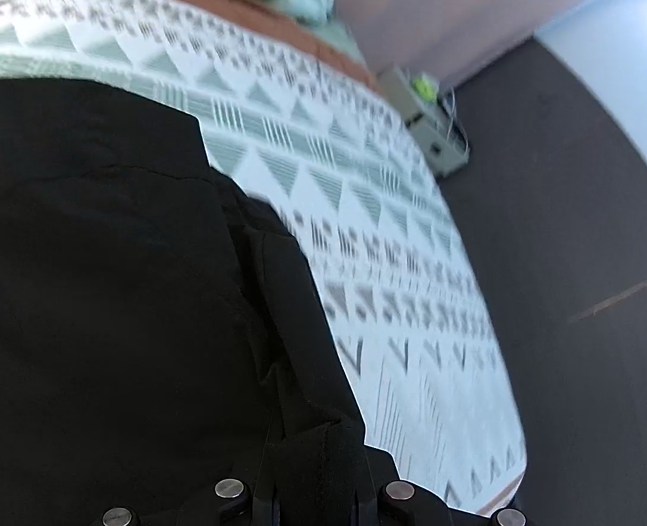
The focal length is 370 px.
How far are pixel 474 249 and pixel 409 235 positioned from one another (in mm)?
1065

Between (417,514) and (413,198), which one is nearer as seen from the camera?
(417,514)

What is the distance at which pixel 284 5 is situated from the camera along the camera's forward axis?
752mm

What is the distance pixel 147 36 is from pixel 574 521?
6.358 feet

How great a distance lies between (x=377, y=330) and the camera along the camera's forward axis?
425 mm

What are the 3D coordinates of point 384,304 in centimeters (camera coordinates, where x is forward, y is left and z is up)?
(46.3, -7.9, -5.2)

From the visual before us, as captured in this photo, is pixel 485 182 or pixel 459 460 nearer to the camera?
pixel 459 460

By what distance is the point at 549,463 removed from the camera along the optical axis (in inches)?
43.22

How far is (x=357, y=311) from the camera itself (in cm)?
42.0

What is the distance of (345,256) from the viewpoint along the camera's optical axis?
0.457m

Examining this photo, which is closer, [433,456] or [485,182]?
[433,456]

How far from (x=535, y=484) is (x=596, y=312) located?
2.451 ft

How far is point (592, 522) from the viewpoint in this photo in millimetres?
879

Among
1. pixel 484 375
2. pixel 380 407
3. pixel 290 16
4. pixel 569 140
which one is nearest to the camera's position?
pixel 380 407

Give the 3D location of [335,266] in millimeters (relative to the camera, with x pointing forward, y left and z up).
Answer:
(434, -15, -4)

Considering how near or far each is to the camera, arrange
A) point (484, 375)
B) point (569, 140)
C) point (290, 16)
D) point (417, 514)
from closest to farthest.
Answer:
point (417, 514) < point (484, 375) < point (290, 16) < point (569, 140)

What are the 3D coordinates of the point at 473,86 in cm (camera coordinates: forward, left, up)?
(159.8, -75.9, 92.7)

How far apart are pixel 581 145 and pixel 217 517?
1.746m

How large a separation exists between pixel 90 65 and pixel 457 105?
5.662 feet

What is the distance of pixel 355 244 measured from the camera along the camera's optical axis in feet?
1.582

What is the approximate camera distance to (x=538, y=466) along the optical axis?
1124 mm

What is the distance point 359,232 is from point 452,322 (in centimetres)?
22.7

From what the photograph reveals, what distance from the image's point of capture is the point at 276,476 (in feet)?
0.258
